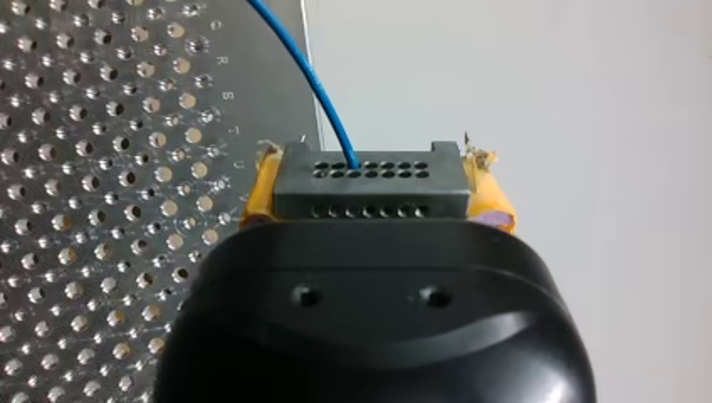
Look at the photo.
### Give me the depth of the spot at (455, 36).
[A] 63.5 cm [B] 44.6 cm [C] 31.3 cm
C

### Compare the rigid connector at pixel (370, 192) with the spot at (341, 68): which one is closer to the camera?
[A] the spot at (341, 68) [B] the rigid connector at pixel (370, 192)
B

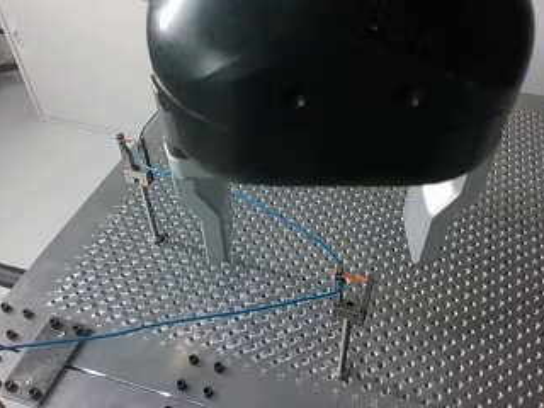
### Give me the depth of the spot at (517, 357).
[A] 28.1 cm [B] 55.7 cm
B

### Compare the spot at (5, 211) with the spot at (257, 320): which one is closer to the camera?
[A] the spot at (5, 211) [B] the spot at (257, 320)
B

